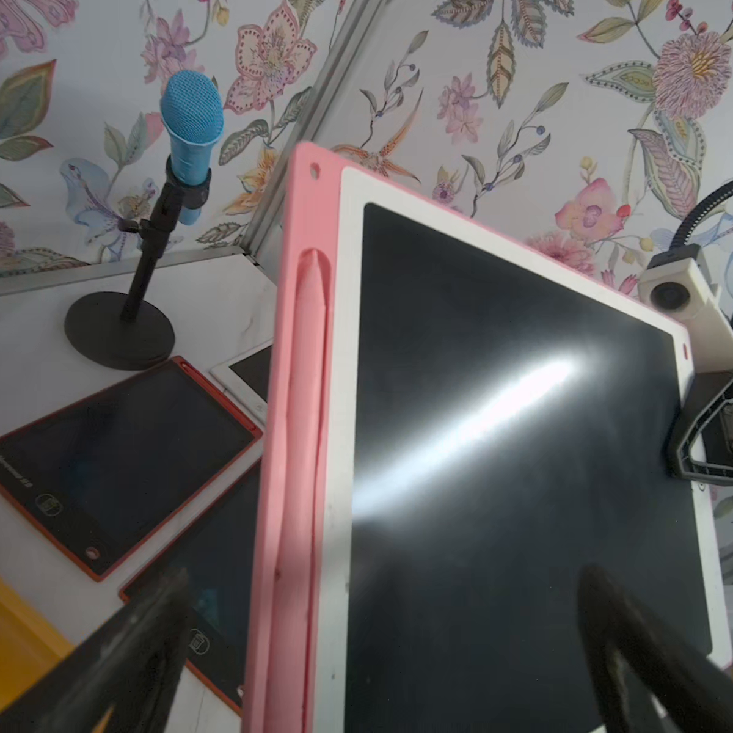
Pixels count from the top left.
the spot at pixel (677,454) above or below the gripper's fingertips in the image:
above
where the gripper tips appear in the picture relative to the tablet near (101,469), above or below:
below
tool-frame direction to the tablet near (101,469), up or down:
down
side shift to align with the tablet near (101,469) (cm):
left 26.0
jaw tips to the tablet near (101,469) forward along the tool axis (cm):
22.8
